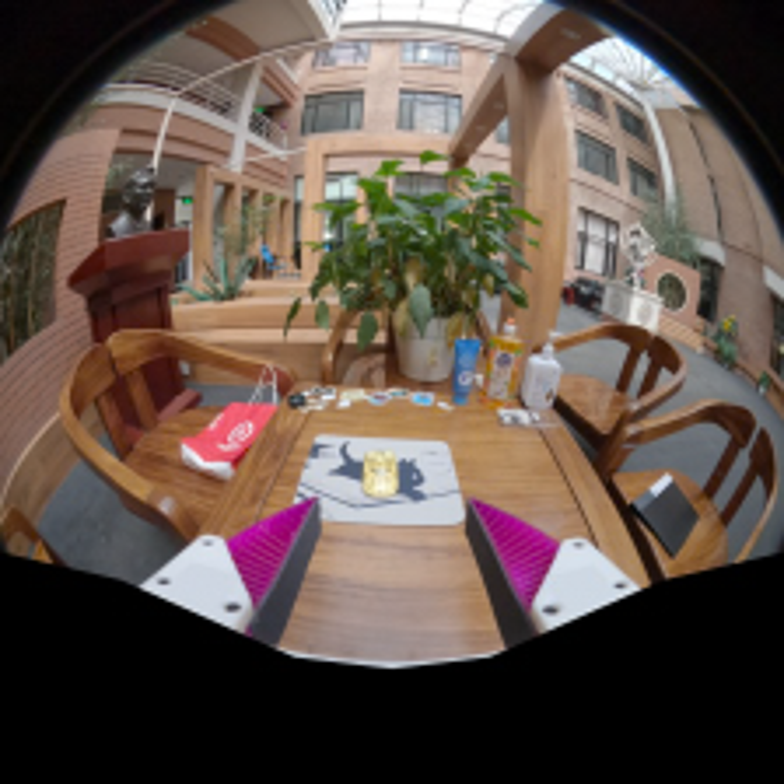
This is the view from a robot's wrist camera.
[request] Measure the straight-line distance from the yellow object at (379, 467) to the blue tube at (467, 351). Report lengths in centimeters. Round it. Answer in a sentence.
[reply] The Euclidean distance from the yellow object at (379, 467) to the blue tube at (467, 351) measures 34 cm.
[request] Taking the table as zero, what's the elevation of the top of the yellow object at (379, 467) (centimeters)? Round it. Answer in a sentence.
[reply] The top of the yellow object at (379, 467) is 2 cm above the table.
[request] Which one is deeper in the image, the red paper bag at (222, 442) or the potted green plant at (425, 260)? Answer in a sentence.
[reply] Depth comparison of the potted green plant at (425, 260) and the red paper bag at (222, 442): the farther is the potted green plant.
